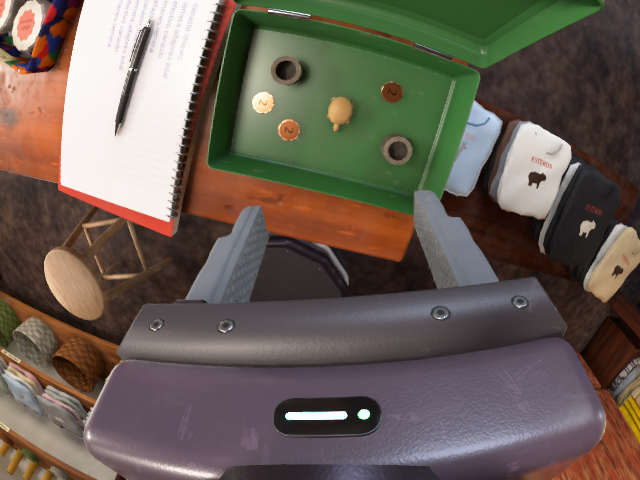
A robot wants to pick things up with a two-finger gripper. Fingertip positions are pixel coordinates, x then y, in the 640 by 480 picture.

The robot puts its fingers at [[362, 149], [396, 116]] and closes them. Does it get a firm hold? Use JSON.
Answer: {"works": false, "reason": "slips"}

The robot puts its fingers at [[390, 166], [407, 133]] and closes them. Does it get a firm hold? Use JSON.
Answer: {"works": true}

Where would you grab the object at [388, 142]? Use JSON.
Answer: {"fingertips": [[378, 164], [411, 131]]}

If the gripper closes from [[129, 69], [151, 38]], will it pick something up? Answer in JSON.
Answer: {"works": false, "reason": "too_narrow"}

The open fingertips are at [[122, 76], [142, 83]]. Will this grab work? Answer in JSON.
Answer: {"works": true}

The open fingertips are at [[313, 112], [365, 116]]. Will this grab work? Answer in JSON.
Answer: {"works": true}

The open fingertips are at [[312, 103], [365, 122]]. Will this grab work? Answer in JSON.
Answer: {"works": true}

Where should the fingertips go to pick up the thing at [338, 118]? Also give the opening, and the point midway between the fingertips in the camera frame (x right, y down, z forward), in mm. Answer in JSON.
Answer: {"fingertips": [[318, 110], [360, 117]], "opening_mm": 47, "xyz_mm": [22, -137, 334]}

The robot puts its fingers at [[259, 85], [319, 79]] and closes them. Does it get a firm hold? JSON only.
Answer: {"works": true}

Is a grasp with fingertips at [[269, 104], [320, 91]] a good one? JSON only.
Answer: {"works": false, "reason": "misses"}

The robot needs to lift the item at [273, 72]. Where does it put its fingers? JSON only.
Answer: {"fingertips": [[279, 92], [298, 49]]}

